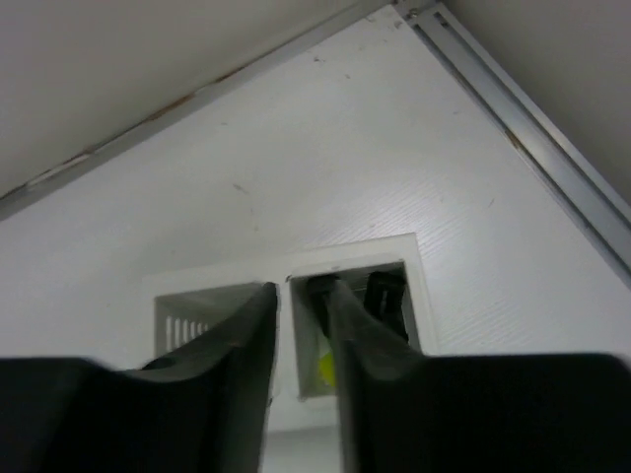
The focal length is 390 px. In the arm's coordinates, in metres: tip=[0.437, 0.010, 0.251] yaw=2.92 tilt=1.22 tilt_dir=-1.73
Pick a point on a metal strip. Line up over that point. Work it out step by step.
Metal strip: pixel (557, 162)
Going straight down, the gripper lands at: (354, 341)
Gap right in the image ≈ 0.209 m
Gap up in the image ≈ 0.169 m
Image right, in the arm's axes = (cos(yaw), sin(yaw)) = (cos(2.92), sin(2.92)) = (-0.976, 0.220)
Image up, in the arm's axes = (-sin(yaw), cos(yaw)) = (-0.220, -0.976)
Move = gap right × image right + gap up × image up = 0.209 × (-0.976, 0.220) + 0.169 × (-0.220, -0.976) = (-0.241, -0.119) m
Goal = tip + move = (0.437, 0.010) + (-0.241, -0.119) = (0.196, -0.109) m
Length of the move = √((-0.241)² + (-0.119)²) = 0.269 m
Already lined up (within 0.02 m)? 0.269 ≥ 0.02, so no
